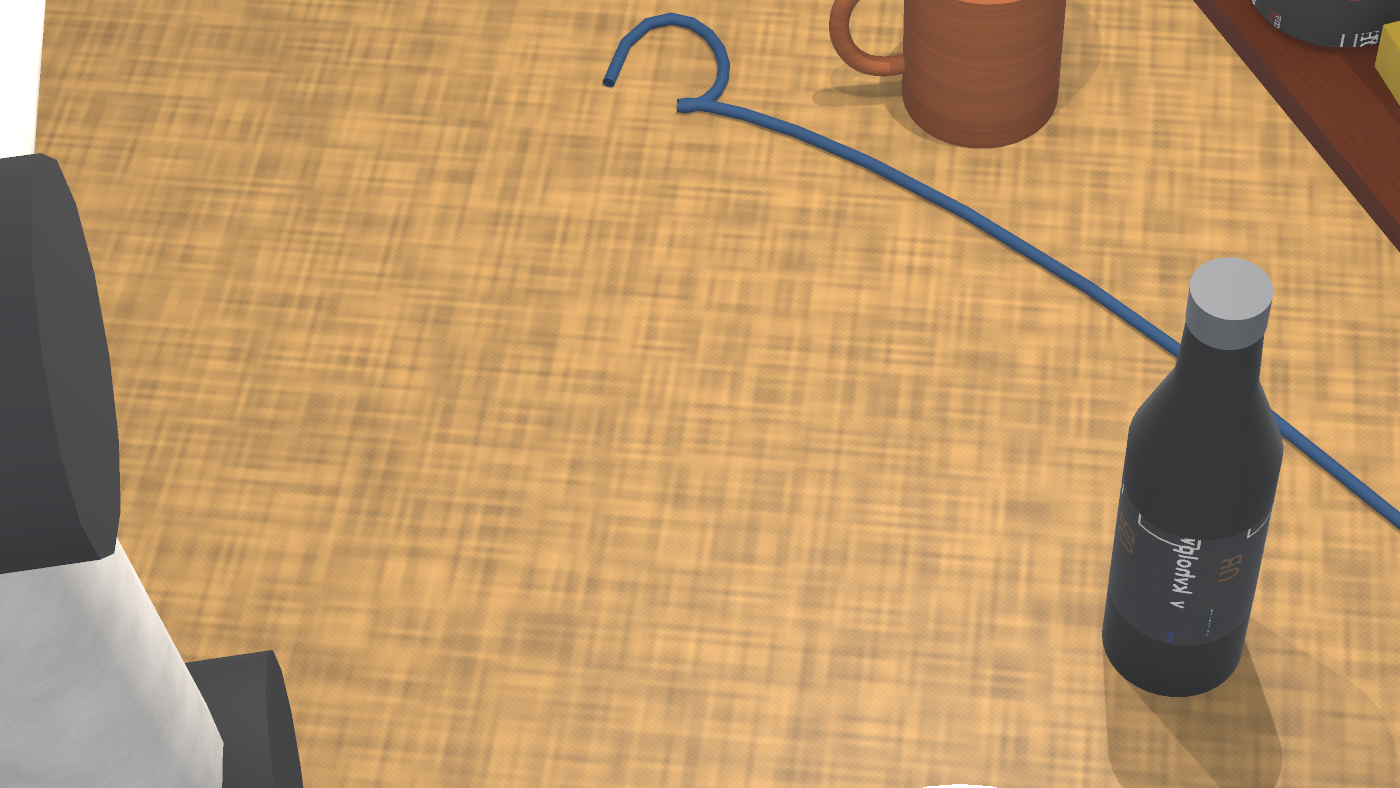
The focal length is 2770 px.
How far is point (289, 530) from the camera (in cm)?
124.0
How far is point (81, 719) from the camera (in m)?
0.822
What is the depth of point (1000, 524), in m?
1.226
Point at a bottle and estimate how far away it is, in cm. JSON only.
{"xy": [1196, 495], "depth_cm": 105.8}
